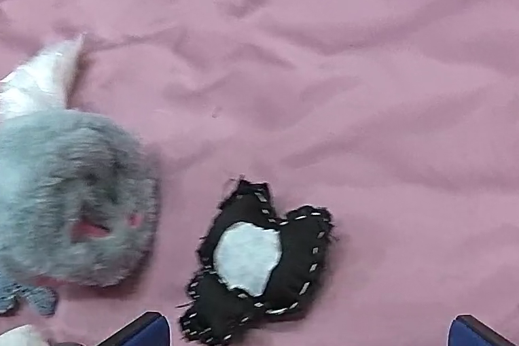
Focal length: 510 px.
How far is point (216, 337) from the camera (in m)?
0.19
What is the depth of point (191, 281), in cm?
20.9
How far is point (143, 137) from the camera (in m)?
0.27
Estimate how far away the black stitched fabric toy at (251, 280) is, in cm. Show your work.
Real size ≈ 5.5 cm
Edge pixels: (224, 345), (279, 216)
Size in the image = sqrt((279 - 224)^2 + (345 - 216)^2) = 140 px
Depth = focal length * real size / size in the image = 510 * 5.5 / 140 = 20.0 cm
